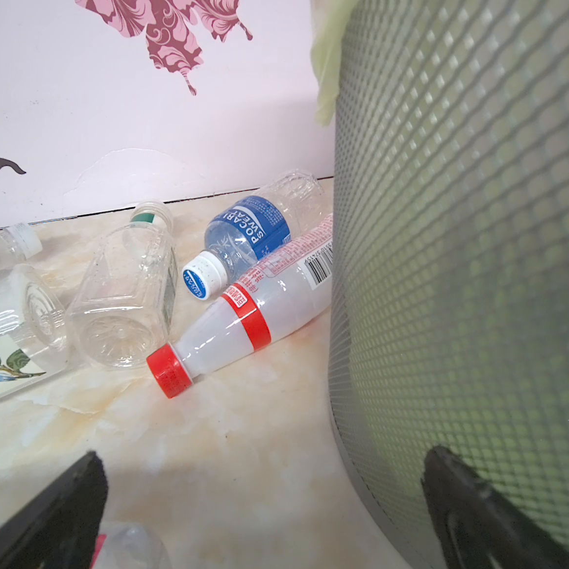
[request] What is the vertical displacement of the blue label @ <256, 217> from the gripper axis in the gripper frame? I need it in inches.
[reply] 0.4 up
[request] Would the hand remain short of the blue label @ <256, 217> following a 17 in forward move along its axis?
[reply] nope
